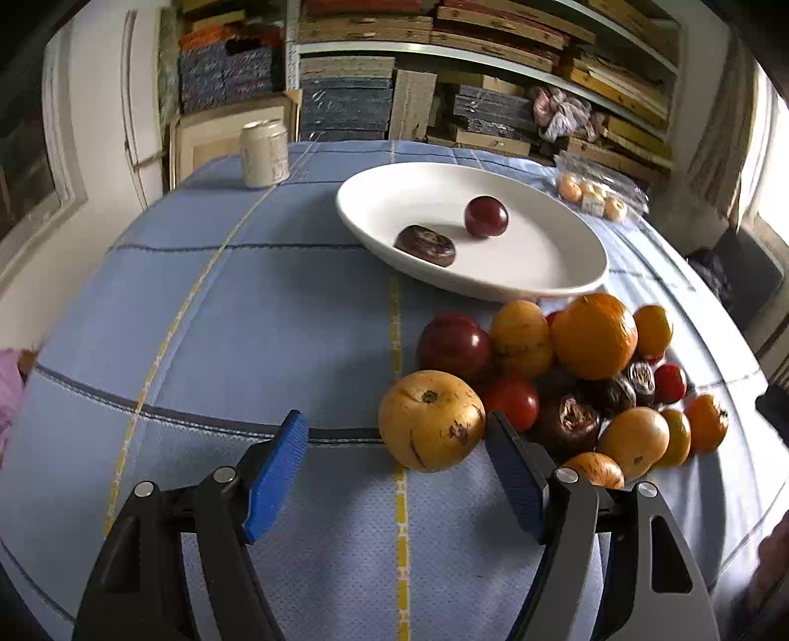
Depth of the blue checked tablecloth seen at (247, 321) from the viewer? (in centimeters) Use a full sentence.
The range from the camera to the blue checked tablecloth is 18 centimeters.

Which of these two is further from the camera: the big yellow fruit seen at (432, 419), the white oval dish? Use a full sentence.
Between the big yellow fruit seen at (432, 419) and the white oval dish, the greater distance from the camera belongs to the white oval dish.

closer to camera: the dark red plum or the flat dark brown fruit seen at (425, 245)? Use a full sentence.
Of the two, the dark red plum and the flat dark brown fruit seen at (425, 245), the one nearest the camera is the flat dark brown fruit.

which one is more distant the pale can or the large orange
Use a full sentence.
Of the pale can and the large orange, the camera is farther from the pale can.

